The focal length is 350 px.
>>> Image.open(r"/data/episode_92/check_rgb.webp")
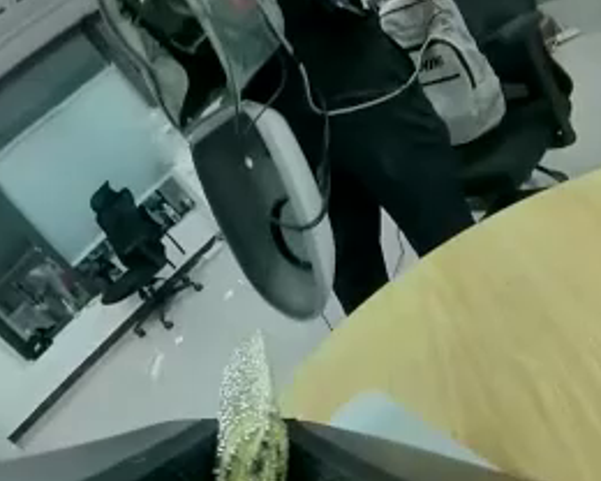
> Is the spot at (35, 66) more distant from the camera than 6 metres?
no
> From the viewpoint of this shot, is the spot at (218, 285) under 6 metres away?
yes
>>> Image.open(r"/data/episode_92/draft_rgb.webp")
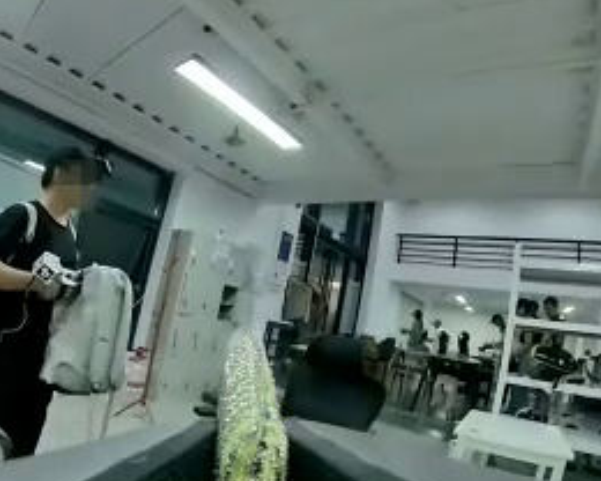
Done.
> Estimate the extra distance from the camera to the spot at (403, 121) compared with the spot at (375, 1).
around 1.20 metres
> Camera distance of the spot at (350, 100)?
around 2.89 metres
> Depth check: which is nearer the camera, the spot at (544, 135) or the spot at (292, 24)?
the spot at (292, 24)
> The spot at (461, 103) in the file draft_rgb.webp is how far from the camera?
around 2.63 metres
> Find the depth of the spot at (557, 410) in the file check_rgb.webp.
around 0.17 metres
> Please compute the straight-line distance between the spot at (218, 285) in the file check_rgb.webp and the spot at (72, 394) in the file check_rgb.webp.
around 1.71 metres
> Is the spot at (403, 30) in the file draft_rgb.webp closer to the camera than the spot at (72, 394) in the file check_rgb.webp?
yes
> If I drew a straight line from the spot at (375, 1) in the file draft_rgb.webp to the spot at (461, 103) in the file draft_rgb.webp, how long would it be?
around 1.17 metres
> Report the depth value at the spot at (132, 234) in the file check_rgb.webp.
around 2.72 metres
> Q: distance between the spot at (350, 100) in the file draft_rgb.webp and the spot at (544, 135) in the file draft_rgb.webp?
around 1.72 metres
